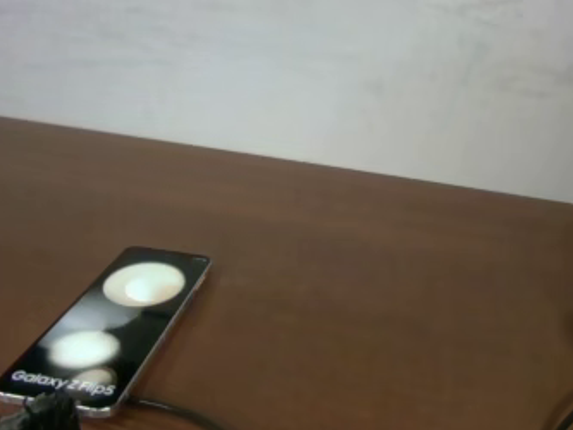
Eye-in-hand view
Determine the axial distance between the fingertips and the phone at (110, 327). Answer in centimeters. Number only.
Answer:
22.1
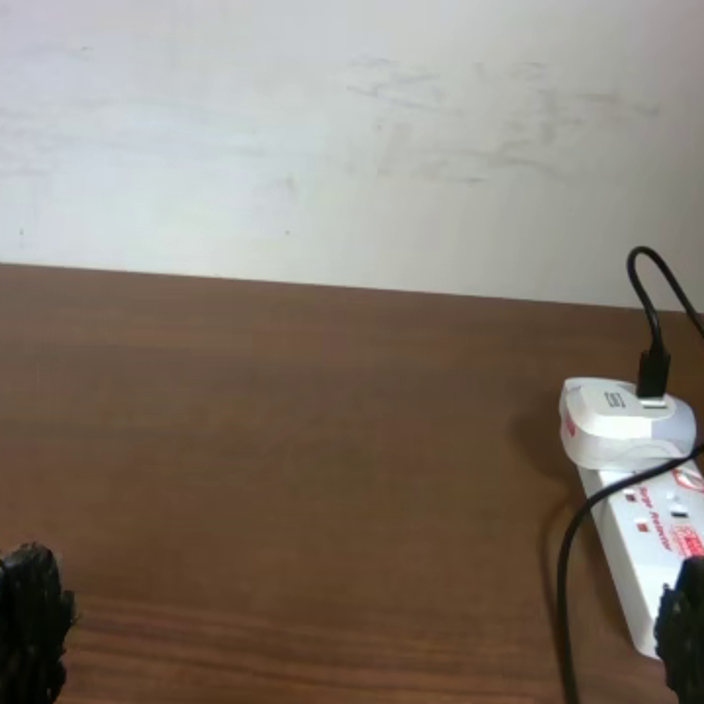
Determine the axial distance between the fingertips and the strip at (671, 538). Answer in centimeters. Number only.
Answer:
17.4
